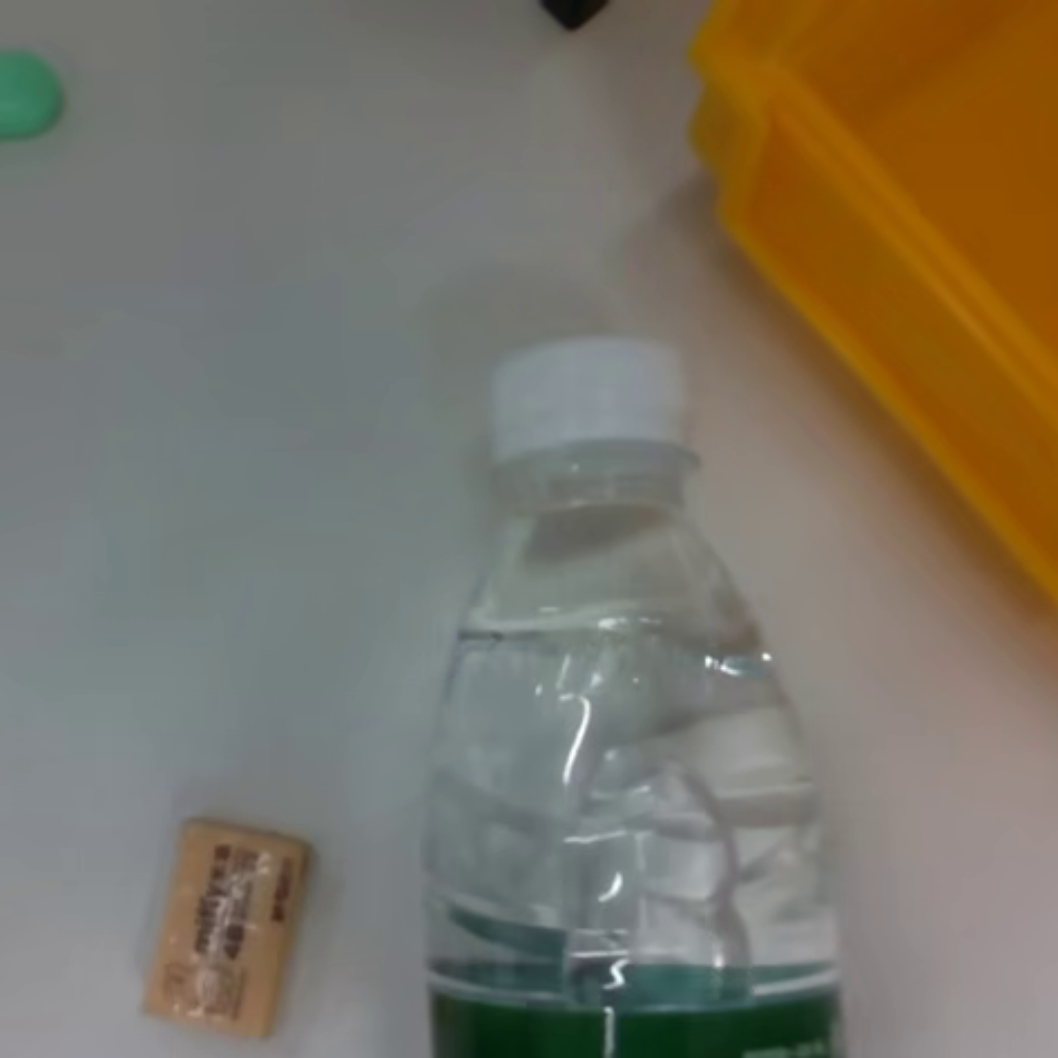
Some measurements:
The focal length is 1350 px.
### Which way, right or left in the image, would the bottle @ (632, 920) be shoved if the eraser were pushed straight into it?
right

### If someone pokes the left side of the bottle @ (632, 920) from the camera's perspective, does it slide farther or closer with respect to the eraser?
farther

